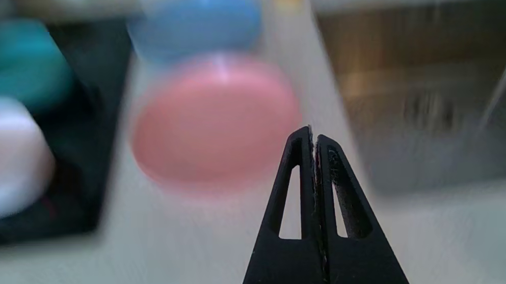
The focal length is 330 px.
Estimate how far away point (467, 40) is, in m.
0.706
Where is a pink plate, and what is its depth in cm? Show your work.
Position in the image: (219, 117)
Edges: (137, 163), (290, 86)
Size in pixels = sqrt((290 - 137)^2 + (163 - 86)^2) = 171 px
True size: about 20.4 cm
Depth = focal length * true size / size in pixels = 330 * 20.4 / 171 = 39.4 cm
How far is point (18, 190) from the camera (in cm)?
35.8
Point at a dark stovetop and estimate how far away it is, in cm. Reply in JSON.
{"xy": [79, 126], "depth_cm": 43.8}
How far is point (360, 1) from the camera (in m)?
0.608
